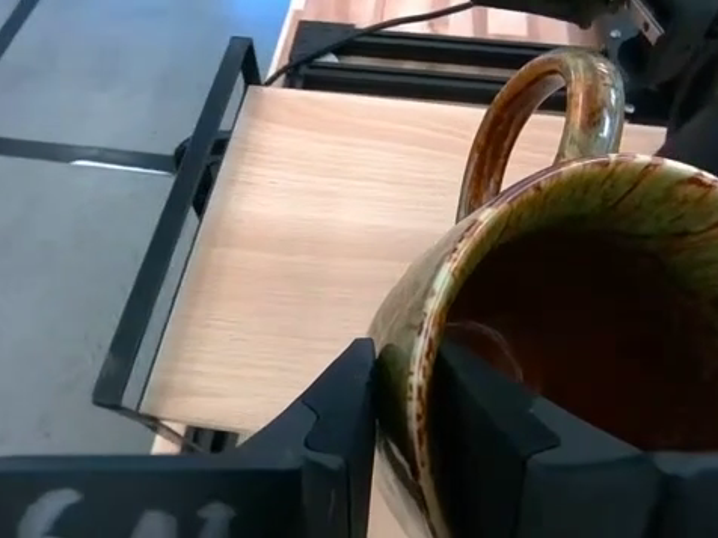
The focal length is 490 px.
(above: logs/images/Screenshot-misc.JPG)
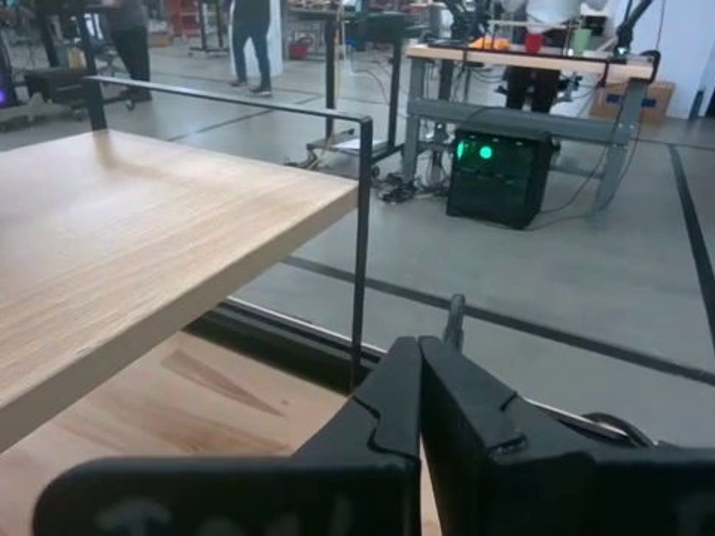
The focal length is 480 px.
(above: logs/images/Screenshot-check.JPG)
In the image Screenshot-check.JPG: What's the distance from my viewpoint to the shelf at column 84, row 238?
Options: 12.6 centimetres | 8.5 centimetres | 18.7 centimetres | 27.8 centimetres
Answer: 18.7 centimetres
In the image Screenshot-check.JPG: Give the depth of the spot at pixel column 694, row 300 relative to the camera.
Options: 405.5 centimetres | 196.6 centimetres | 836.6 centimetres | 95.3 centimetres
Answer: 196.6 centimetres
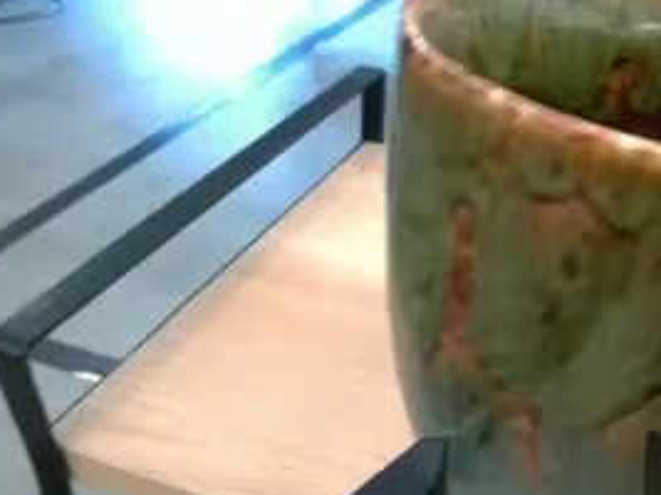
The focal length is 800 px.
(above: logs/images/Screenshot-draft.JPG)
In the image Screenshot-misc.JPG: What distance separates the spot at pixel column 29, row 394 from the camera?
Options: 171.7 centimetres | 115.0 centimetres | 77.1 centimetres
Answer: 115.0 centimetres
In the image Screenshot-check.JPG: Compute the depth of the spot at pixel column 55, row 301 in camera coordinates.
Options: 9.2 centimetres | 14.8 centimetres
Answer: 14.8 centimetres
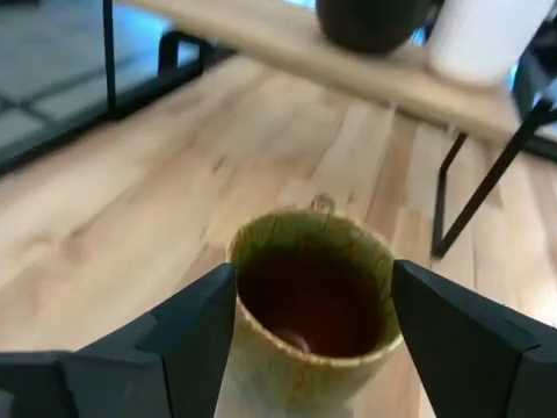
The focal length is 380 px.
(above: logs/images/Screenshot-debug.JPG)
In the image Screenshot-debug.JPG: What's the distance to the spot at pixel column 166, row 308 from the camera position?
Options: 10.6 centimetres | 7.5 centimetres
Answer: 7.5 centimetres
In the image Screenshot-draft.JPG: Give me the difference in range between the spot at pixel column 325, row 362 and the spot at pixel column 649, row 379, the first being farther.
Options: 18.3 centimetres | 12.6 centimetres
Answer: 12.6 centimetres
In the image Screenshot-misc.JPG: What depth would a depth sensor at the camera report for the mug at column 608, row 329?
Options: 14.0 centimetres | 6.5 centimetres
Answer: 14.0 centimetres
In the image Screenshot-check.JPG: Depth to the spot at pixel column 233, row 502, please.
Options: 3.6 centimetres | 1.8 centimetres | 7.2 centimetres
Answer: 3.6 centimetres
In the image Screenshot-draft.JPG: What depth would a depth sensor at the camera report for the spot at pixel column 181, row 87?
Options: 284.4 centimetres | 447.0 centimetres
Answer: 284.4 centimetres
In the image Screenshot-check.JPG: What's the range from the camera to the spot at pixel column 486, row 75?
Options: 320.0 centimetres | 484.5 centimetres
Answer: 320.0 centimetres
